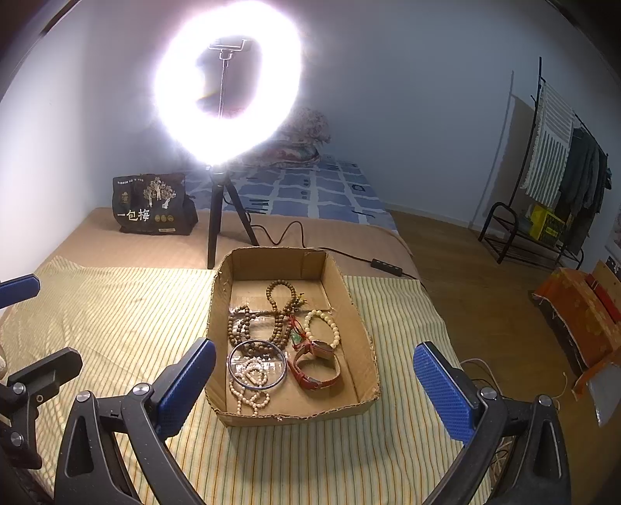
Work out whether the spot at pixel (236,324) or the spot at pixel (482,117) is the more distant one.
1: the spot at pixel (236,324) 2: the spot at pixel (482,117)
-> 2
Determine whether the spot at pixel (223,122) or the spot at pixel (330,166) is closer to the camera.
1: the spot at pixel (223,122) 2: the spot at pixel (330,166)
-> 1
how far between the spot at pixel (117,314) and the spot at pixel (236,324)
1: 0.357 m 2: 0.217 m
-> 2
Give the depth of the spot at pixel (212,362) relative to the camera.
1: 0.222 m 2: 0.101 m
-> 2
